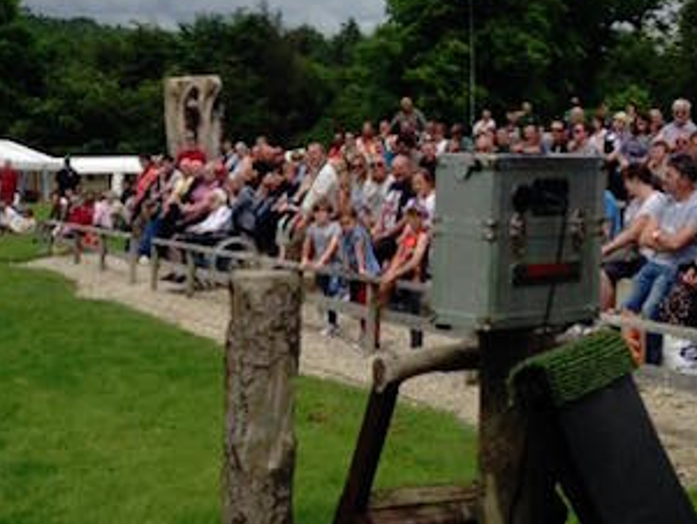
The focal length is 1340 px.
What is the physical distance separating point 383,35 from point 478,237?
44138 millimetres

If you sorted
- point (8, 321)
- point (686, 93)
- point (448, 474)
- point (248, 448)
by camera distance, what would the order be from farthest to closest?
point (686, 93) > point (8, 321) > point (448, 474) > point (248, 448)

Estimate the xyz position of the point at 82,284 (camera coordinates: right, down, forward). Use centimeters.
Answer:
(-389, 32, 1924)

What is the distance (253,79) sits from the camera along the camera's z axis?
6776 centimetres

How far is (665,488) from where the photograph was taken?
12.7ft

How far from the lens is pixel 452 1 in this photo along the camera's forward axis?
4609 cm

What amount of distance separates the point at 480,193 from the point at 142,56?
7313 cm

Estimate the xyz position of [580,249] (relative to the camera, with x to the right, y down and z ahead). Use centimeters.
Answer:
(67, -4, 399)

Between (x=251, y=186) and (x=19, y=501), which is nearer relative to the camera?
(x=19, y=501)

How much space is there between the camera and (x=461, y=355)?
13.9 ft

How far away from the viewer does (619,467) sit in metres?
3.79

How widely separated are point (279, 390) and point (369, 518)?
2.28 m

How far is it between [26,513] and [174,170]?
12869mm

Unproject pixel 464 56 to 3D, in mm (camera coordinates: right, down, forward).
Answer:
(3832, -6879, 45514)

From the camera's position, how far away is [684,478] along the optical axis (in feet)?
25.6

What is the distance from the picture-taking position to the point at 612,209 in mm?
13473

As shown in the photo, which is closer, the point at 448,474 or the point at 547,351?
the point at 547,351

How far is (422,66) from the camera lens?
4520 cm

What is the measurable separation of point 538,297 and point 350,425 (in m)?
5.48

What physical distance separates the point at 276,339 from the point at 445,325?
108 inches

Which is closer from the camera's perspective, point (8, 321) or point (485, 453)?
point (485, 453)

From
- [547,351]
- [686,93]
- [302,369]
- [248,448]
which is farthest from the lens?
[686,93]

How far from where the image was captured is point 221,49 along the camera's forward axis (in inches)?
2779
